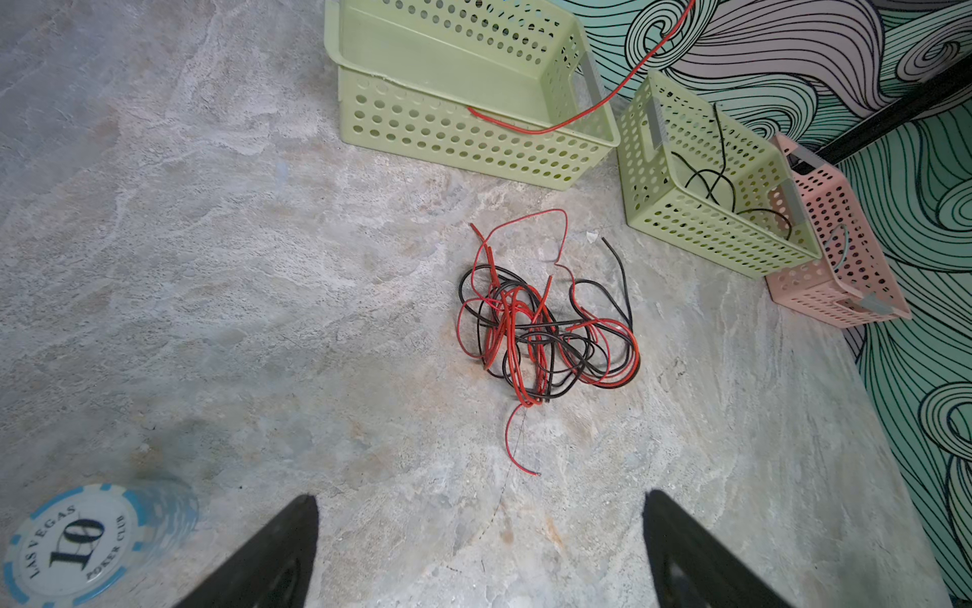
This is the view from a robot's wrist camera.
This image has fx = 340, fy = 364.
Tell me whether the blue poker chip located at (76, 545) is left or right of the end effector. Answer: left
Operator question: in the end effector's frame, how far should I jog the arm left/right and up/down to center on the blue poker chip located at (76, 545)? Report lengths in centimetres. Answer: 15.6 cm to the left, then 4.8 cm down
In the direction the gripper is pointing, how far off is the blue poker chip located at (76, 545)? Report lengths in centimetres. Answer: ~2.1 cm
